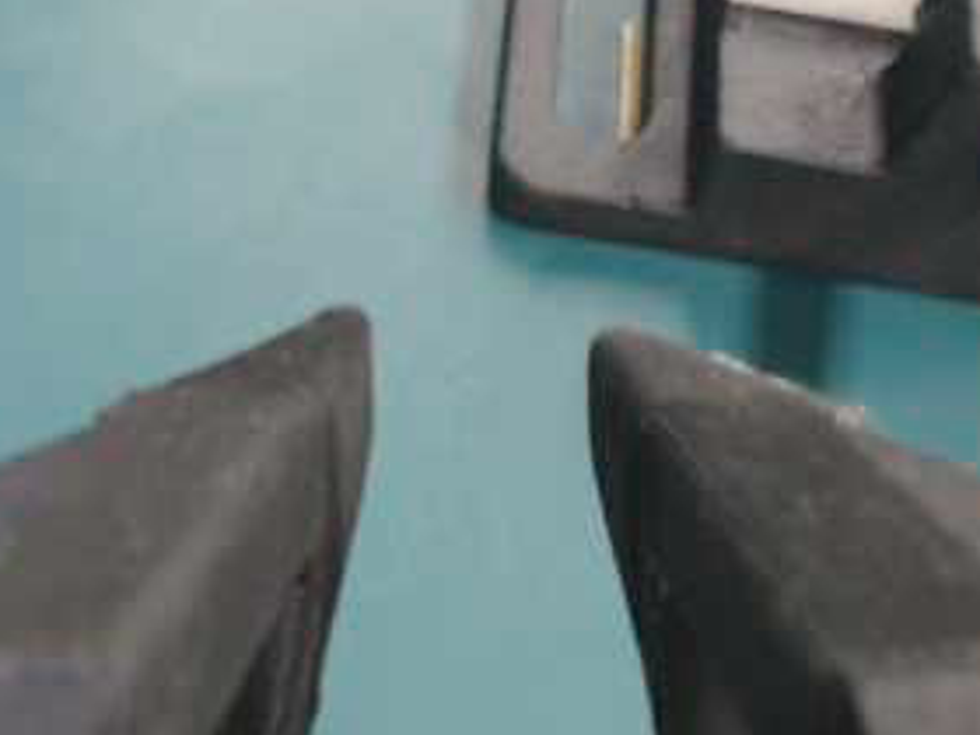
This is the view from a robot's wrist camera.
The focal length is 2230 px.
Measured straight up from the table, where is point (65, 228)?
0.0 centimeters

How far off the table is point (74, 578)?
21.0 centimeters

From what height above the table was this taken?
27.8 centimeters

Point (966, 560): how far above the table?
21.4 centimeters

